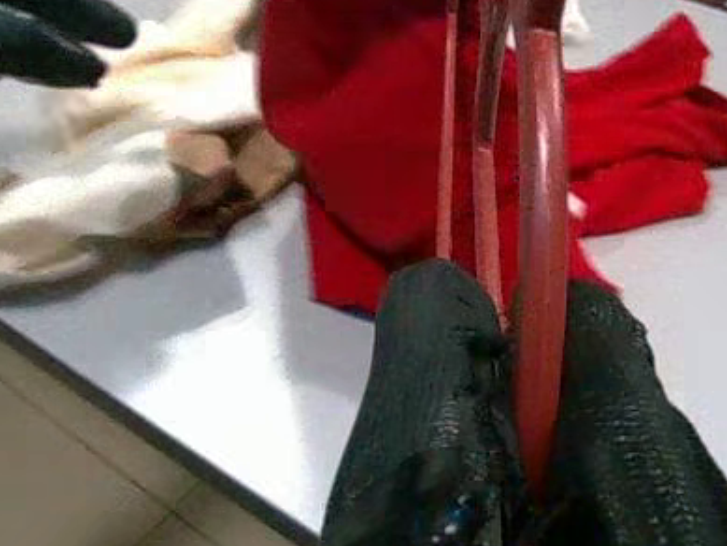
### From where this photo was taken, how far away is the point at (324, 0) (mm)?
Approximately 290 mm.

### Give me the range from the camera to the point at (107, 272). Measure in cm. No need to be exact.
Approximately 37 cm.

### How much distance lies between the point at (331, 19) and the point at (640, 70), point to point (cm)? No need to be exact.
Approximately 30 cm.

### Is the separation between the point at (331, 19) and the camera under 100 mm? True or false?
False.

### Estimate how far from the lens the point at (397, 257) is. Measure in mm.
Approximately 345 mm.

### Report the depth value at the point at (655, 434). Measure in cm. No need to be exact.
Approximately 6 cm.

